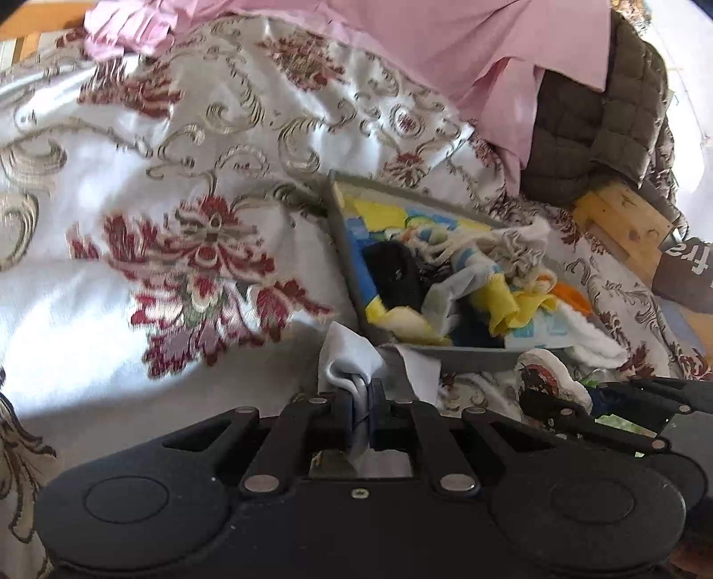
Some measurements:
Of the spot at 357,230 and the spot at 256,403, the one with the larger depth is the spot at 357,230.
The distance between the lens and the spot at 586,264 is 17.6 inches.
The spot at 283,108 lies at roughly 13.7 inches from the camera.
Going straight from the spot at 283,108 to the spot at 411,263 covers 10.6 inches.
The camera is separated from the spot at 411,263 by 9.6 inches.
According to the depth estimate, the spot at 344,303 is 9.4 inches from the camera.
